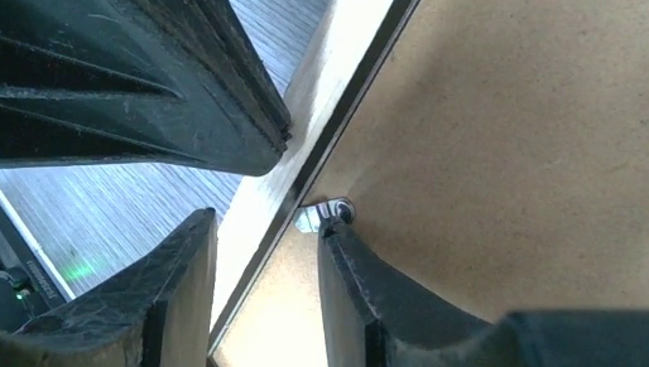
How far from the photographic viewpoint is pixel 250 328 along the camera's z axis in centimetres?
19.1

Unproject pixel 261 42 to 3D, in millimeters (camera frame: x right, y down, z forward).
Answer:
(-19, -43, 165)

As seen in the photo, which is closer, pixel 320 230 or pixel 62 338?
pixel 62 338

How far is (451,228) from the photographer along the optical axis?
130mm

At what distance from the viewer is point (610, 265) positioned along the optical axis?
11.2cm

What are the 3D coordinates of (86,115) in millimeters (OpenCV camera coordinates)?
(-51, -15, 112)

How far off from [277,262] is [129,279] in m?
0.08

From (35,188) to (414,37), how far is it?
26.7 centimetres

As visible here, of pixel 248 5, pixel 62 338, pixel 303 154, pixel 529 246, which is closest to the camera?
pixel 62 338

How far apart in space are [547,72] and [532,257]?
40 millimetres

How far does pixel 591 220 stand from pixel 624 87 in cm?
2.7

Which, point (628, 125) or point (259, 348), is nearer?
point (628, 125)

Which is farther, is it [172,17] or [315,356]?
[315,356]

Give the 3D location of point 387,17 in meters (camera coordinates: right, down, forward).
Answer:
(0.013, -0.036, 0.119)

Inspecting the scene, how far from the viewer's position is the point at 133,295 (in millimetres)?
87

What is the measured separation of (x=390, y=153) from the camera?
134mm

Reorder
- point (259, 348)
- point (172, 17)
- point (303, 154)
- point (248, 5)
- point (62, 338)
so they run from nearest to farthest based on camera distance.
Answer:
point (62, 338) → point (172, 17) → point (303, 154) → point (248, 5) → point (259, 348)

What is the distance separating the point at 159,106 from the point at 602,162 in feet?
0.29

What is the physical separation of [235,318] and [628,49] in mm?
147

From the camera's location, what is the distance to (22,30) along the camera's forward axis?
0.297 ft

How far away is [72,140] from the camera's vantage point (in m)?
0.11

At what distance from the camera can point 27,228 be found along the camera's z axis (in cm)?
33.5

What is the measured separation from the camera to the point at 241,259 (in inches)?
6.76
